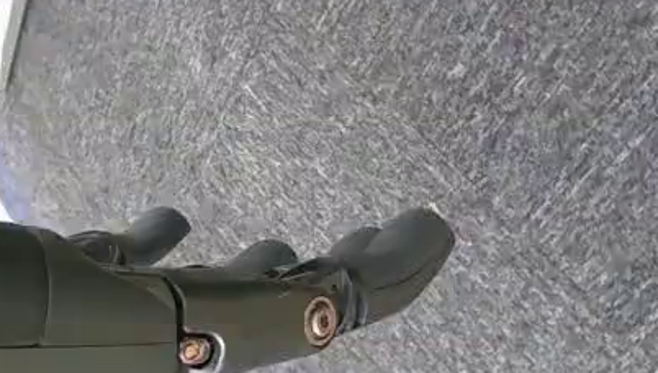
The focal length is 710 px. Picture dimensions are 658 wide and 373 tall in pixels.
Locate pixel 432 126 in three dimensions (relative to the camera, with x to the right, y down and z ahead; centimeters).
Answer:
(9.3, -5.5, 66.5)

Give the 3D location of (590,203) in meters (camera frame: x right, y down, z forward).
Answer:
(0.204, 0.013, 0.584)

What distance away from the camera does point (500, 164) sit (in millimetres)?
629

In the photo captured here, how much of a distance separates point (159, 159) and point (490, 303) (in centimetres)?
50.1

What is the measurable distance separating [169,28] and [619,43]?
1.801ft

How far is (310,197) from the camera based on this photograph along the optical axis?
0.787m

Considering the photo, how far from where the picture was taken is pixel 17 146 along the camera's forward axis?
4.021ft

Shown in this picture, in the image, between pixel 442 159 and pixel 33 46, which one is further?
pixel 33 46

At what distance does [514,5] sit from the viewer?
0.591 meters

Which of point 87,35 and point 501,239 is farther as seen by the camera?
point 87,35

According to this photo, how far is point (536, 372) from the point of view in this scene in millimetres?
648

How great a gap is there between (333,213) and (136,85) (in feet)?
1.213

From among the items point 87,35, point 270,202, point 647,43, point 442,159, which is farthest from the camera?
point 87,35

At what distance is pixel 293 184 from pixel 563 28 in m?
0.341

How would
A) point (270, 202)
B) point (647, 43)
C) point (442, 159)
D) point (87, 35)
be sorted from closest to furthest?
point (647, 43) < point (442, 159) < point (270, 202) < point (87, 35)

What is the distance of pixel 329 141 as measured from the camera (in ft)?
2.465

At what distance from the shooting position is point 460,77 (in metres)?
0.637

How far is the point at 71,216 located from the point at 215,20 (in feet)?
1.637

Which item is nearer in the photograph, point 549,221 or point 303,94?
point 549,221

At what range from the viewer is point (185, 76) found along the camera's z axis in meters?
0.884

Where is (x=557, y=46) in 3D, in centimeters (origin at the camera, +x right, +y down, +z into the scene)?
(17.7, -11.1, 57.5)

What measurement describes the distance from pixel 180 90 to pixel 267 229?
8.55 inches

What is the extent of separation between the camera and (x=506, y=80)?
1.996 feet
